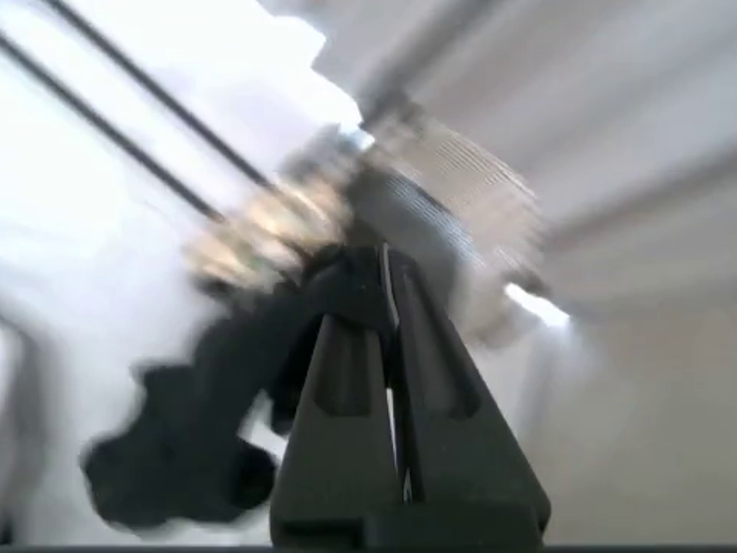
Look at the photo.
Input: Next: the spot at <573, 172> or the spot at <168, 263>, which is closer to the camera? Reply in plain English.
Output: I'd say the spot at <168, 263>.
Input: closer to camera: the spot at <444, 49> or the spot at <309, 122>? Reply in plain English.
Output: That would be the spot at <444, 49>.
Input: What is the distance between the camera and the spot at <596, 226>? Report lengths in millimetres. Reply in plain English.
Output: The camera is 1236 millimetres from the spot at <596, 226>.
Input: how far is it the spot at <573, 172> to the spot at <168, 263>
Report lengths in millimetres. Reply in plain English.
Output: Estimated: 888 millimetres.
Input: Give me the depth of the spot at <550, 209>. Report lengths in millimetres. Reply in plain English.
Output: Looks like 1236 millimetres.
